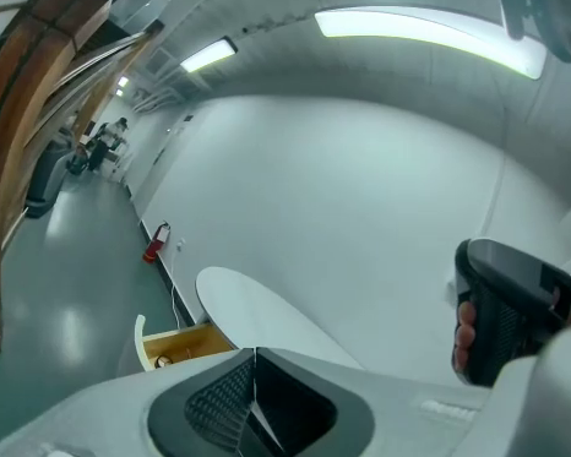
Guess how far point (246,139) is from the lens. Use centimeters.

171.2 centimeters

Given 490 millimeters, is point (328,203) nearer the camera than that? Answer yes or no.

No

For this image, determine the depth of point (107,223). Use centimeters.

175.1 centimeters

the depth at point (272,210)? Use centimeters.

126.9 centimeters

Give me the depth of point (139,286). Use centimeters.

129.3 centimeters

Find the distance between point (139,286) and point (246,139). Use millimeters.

1713 millimeters

